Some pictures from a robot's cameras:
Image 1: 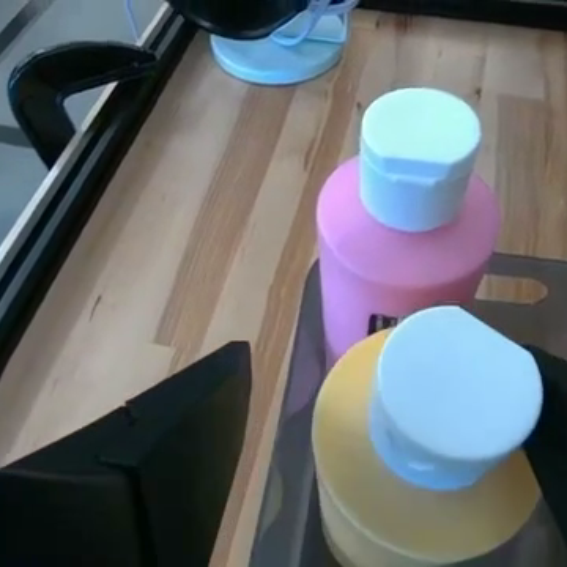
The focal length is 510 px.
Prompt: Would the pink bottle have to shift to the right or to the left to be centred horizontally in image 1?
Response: left

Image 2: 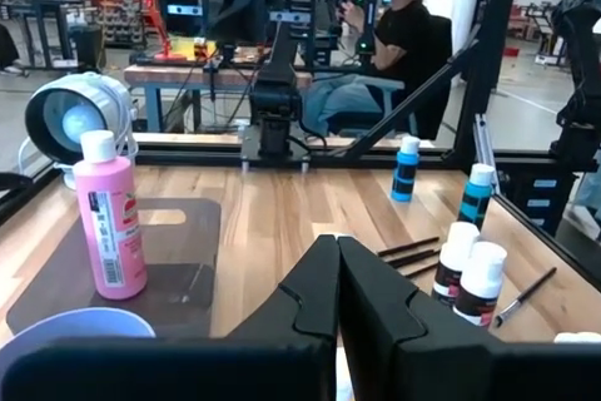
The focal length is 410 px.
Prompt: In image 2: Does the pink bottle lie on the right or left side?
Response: left

